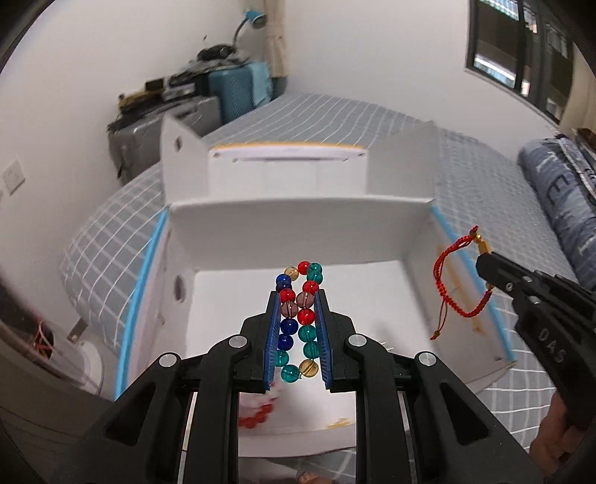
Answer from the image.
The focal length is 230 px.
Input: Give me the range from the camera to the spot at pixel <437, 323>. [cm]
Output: 25.2
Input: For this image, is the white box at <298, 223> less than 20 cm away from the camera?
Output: Nope.
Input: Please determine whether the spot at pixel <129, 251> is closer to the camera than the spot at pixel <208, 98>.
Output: Yep.
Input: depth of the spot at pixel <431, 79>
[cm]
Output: 77.2
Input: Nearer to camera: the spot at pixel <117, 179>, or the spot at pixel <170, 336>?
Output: spot at pixel <170, 336>
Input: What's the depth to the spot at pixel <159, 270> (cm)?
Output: 20.0
